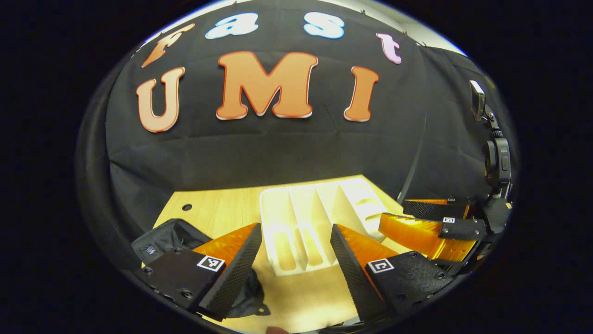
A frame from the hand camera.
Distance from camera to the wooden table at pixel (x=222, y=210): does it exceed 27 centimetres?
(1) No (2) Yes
2
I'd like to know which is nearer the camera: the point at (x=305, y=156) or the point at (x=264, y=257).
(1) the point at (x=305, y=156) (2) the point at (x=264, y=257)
2
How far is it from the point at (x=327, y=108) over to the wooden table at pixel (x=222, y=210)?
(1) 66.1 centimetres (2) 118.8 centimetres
1
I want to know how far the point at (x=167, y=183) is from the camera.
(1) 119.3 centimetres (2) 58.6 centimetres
2
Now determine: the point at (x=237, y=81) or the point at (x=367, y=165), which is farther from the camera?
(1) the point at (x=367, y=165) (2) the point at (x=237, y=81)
1
